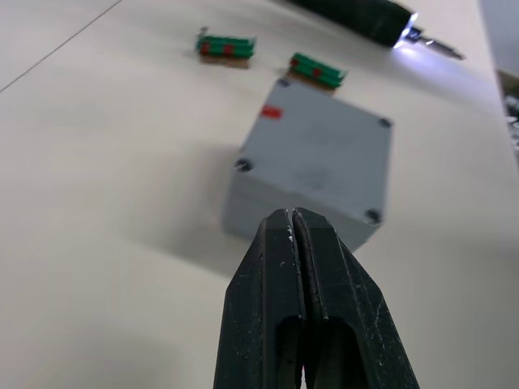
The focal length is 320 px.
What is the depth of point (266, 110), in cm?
15.7
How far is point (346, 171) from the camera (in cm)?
14.4
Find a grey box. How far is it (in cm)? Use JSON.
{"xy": [314, 153], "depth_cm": 14.6}
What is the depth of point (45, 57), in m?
0.208
